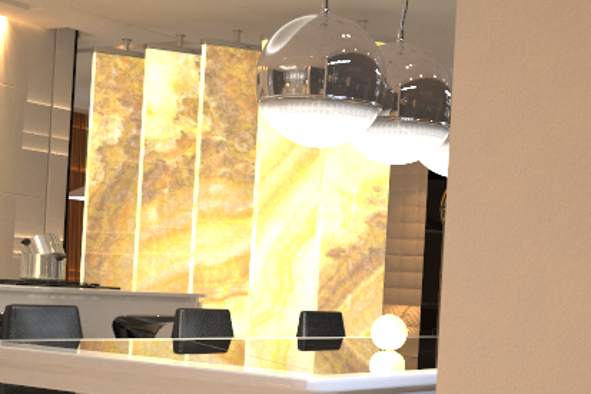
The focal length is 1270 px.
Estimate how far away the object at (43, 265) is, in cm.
702.9
